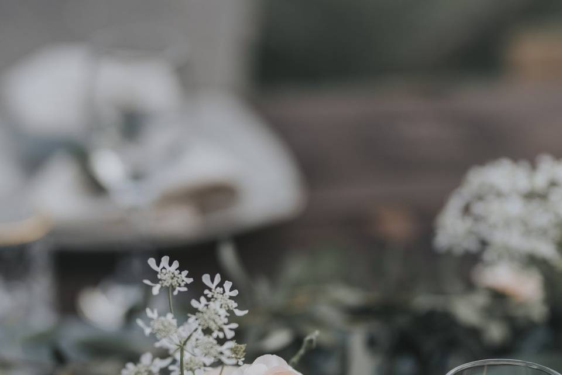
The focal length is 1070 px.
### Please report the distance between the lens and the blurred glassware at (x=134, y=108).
36.4in

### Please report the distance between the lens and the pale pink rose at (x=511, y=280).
29.7in

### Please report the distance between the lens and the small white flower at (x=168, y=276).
20.1in

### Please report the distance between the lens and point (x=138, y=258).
39.3in

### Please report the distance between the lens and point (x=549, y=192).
26.5in

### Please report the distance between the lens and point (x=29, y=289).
35.7in

